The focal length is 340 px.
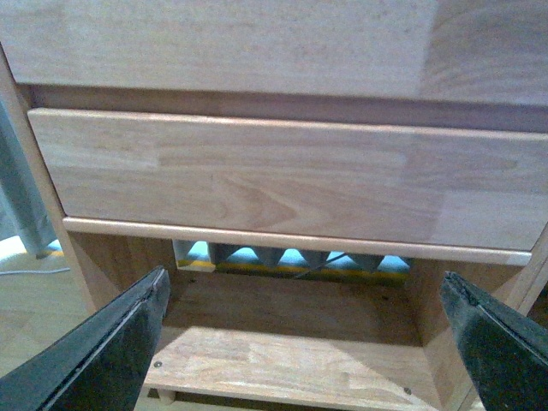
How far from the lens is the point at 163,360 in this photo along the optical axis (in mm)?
648

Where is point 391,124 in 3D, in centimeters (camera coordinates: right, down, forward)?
(11.1, -8.0, 31.9)

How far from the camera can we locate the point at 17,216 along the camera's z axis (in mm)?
939

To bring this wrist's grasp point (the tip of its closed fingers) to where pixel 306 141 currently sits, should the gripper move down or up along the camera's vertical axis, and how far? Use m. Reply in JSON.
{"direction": "up", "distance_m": 0.089}

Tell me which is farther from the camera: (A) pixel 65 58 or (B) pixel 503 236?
(B) pixel 503 236

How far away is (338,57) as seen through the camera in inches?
11.42

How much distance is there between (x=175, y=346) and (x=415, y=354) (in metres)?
0.475

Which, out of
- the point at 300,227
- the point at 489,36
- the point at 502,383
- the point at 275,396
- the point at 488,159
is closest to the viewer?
the point at 502,383

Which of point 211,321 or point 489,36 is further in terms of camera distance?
point 211,321

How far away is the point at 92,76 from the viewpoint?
0.319 meters

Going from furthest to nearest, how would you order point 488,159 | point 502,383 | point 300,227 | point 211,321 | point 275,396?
point 211,321
point 275,396
point 300,227
point 488,159
point 502,383

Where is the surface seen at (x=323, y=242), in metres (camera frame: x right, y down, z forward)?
(0.058, 0.037, 0.398)

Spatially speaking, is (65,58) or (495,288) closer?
(65,58)

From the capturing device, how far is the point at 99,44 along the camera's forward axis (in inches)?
11.97

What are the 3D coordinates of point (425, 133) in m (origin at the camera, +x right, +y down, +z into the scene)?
(0.142, -0.072, 0.319)

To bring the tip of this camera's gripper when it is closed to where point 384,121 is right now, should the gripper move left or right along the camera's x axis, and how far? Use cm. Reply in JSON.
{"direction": "right", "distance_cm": 9.5}

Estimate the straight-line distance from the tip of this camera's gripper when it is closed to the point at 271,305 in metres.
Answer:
0.704

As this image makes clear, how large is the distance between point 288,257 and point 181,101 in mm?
637

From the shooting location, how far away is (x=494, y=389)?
8.1cm

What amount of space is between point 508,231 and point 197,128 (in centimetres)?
35.0

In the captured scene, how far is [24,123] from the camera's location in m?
0.355

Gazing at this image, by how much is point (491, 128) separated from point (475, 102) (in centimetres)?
3.3

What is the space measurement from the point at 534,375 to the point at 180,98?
32.8 centimetres

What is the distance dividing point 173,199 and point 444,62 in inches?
11.85

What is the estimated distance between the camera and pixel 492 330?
0.080 meters

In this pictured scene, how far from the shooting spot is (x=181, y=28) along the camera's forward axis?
29.1cm

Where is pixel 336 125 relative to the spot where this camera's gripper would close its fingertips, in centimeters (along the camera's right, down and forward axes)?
(5.1, -10.2, 22.1)
